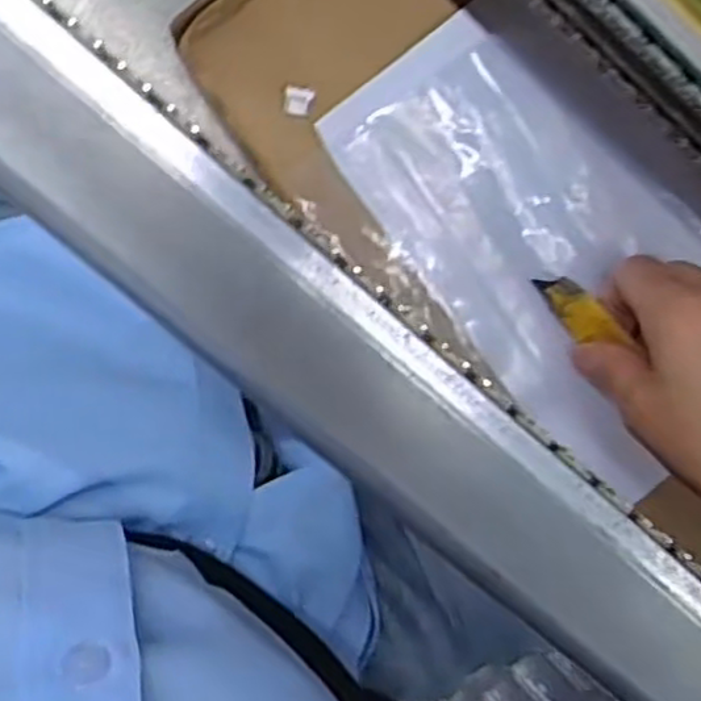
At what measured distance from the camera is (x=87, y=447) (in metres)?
0.35

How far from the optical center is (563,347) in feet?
1.35

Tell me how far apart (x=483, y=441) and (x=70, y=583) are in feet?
0.43

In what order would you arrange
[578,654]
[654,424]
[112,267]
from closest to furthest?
1. [112,267]
2. [578,654]
3. [654,424]

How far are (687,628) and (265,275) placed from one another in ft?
0.61

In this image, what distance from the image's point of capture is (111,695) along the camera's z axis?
21.6 centimetres

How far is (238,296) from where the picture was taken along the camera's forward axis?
0.27 metres

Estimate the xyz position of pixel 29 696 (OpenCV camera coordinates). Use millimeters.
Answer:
(-74, 79, 212)

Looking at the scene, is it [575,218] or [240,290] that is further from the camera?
[575,218]

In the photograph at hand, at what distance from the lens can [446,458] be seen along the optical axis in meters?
0.29

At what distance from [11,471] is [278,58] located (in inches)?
7.65

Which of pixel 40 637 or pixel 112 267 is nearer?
pixel 40 637

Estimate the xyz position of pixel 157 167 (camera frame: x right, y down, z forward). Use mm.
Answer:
(-57, -54, 256)

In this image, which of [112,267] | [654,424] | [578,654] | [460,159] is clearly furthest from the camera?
[460,159]

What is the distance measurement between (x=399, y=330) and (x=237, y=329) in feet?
0.17

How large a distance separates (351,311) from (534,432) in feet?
0.25

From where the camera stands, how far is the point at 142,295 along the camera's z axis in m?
0.26

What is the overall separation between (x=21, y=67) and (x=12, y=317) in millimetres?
154

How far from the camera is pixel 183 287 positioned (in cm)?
26.5

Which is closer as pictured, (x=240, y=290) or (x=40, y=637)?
(x=40, y=637)

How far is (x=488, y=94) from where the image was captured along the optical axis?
374 mm

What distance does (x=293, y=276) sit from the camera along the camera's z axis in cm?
27.0

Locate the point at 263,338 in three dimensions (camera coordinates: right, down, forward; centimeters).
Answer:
(-2.7, -0.4, 27.1)
